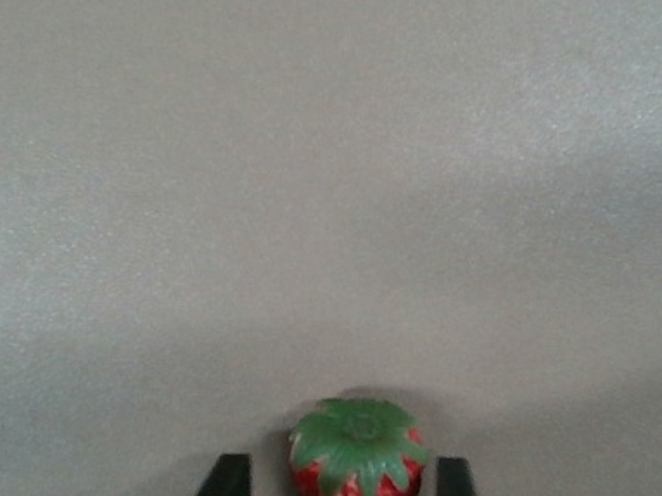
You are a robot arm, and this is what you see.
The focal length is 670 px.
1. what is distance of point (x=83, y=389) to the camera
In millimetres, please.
Around 172 mm.
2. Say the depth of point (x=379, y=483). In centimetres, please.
Somewhere near 14.2 cm.
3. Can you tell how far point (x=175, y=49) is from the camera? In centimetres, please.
Somewhere near 17.2 cm.
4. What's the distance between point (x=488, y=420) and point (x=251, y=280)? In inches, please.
It's about 2.8 in.
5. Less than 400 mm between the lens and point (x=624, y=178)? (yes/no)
Yes
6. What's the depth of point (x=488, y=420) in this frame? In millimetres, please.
That's 168 mm.
